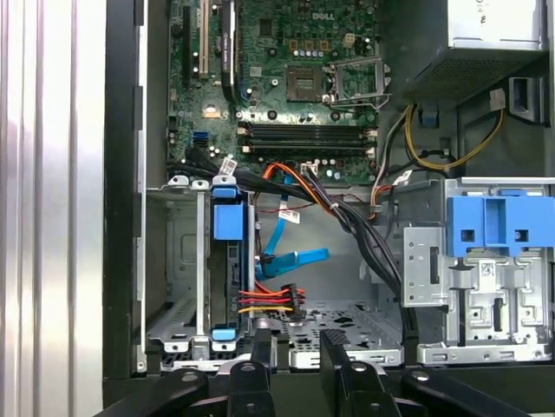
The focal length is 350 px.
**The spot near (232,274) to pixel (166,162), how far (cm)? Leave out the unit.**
16.9

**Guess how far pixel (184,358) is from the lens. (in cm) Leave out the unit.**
25.0

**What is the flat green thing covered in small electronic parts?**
It is a computer motherboard.

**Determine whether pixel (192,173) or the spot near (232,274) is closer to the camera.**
spot near (232,274)

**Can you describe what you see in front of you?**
I'm looking down into an open desktop computer case with a green Dell motherboard at the top and metal drive bays with blue plastic parts lower down. Black, red, orange and yellow cables run through the middle. Dark gripper parts show along the bottom edge, and a ridged, shiny metal surface is on the left.

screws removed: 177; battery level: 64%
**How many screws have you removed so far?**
I have removed 177 screws so far.

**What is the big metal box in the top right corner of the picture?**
It looks like the computer's power supply.

